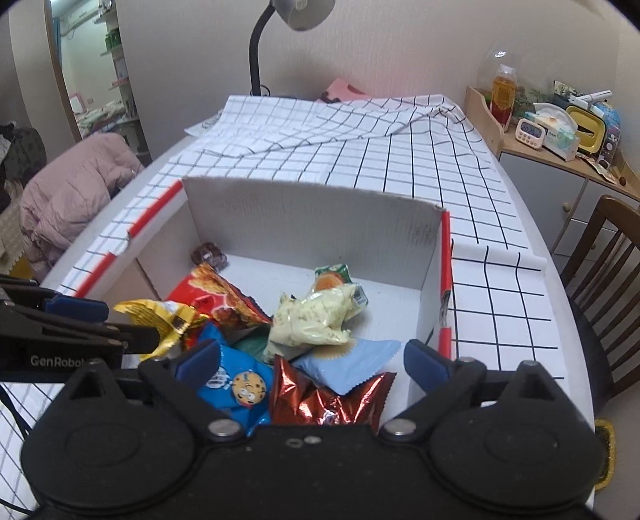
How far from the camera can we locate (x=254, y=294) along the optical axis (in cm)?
31.9

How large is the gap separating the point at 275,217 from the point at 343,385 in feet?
0.60

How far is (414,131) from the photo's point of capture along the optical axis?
59.9 cm

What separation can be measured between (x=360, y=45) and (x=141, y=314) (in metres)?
0.92

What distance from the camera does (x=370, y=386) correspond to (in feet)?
0.62

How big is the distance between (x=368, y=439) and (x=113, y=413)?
0.06 m

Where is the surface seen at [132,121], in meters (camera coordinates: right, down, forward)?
(-1.858, -1.538, 2.339)

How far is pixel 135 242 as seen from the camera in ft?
0.81

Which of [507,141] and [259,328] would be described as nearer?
[259,328]

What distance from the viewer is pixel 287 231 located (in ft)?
1.01

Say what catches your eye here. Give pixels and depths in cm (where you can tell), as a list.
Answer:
- round orange snack (329,280)
- blue cookie bag (236,386): 20.5 cm
- pale bag (312,320): 22.6 cm
- shiny red-brown wrapper (328,404): 18.2 cm
- dark brown snack (210,254): 33.0 cm
- red bag (216,296): 23.9 cm

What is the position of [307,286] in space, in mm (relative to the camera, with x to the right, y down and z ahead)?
(-8, 15, 323)

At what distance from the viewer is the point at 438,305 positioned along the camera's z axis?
189 mm

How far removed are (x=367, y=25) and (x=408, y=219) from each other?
2.613 ft

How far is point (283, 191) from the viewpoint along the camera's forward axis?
0.909 ft

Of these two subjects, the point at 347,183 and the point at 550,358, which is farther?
the point at 347,183

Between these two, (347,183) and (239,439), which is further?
(347,183)

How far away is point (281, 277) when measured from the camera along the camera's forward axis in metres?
0.33
